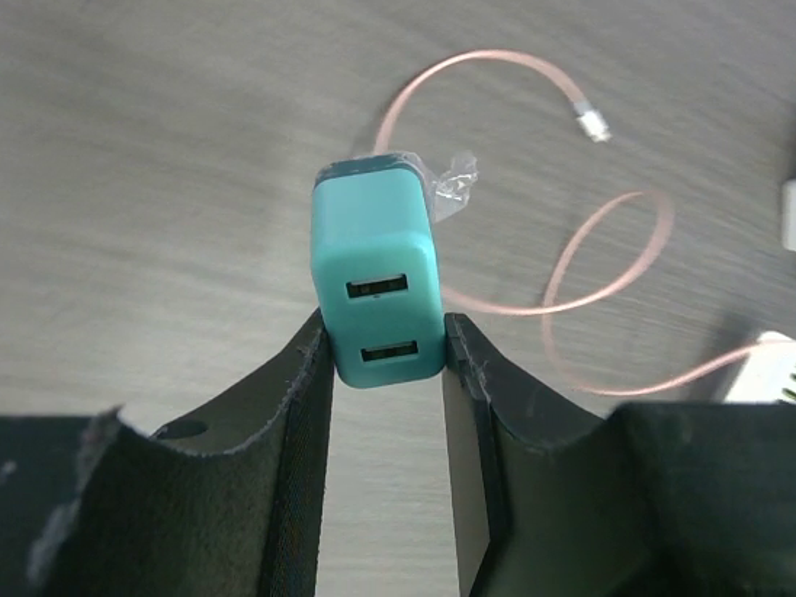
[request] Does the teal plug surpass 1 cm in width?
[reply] Yes
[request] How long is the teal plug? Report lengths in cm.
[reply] 5.4 cm
